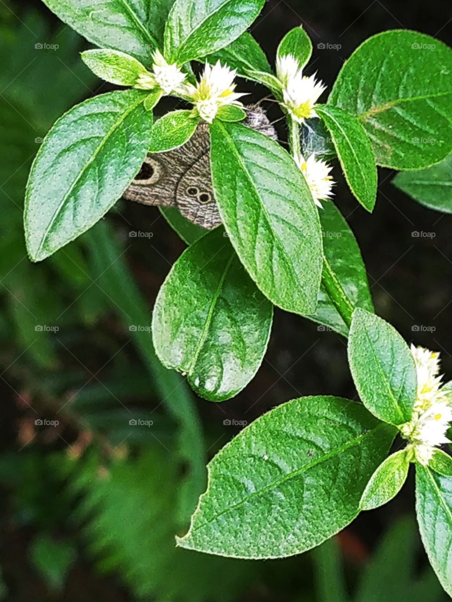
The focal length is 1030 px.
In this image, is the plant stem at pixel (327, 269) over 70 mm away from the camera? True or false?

True

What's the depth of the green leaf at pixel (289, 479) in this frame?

Approximately 172 mm

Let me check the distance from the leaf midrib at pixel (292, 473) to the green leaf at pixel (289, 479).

Approximately 1 mm

